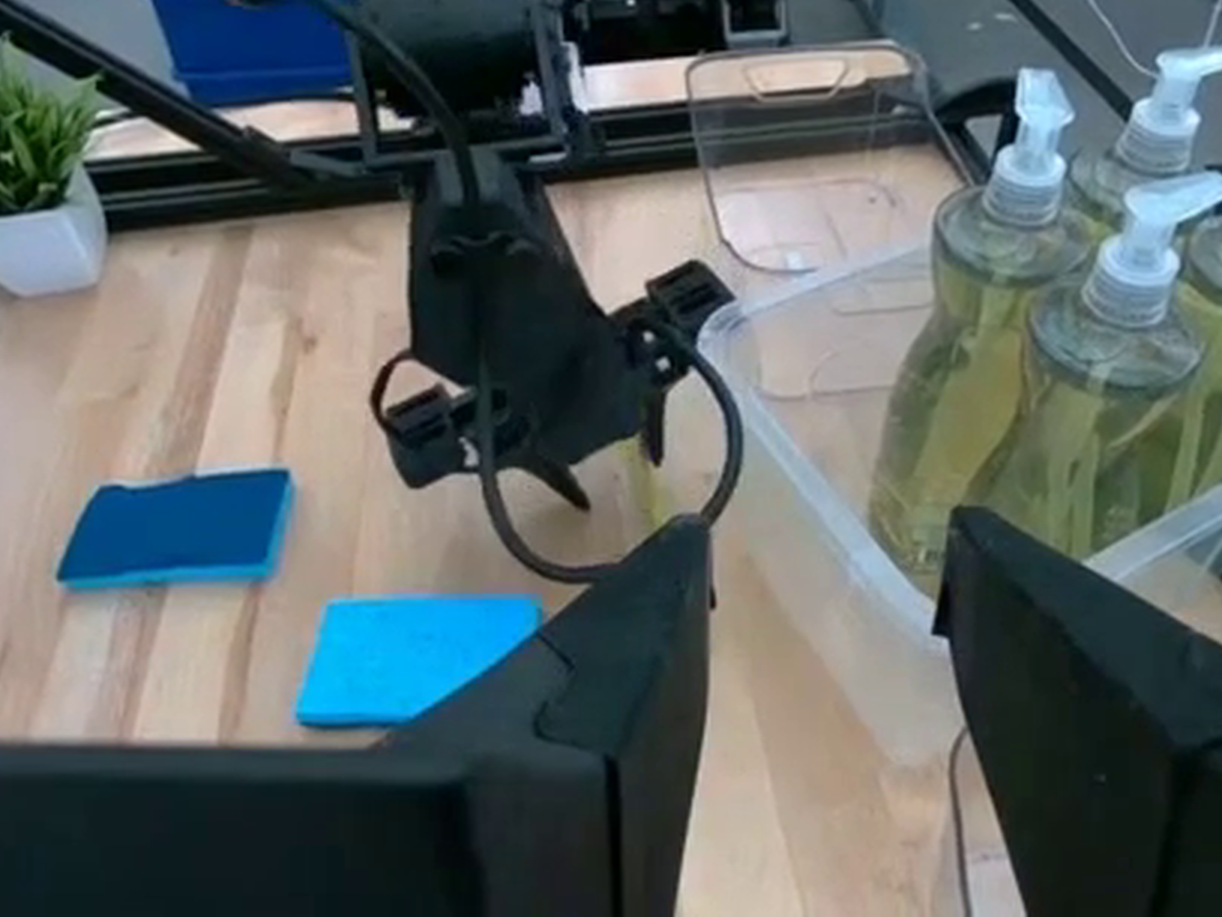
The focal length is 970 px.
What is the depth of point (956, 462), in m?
0.42
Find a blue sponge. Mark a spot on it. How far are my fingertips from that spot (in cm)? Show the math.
Where the fingertips would meet: at (819, 545), depth ≈ 10.9 cm
Blue sponge: at (193, 528), depth ≈ 50.6 cm
Forward = object depth - fingertip depth = 50.6 - 10.9 = 39.7 cm
Right of the fingertips ≈ -29.2 cm
Down from the fingertips ≈ 5.9 cm
Total distance = √(forward² + right² + down²) = √(39.7² + (-29.2)² + 5.9²) = 49.6 cm
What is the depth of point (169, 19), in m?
2.08
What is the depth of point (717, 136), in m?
0.78
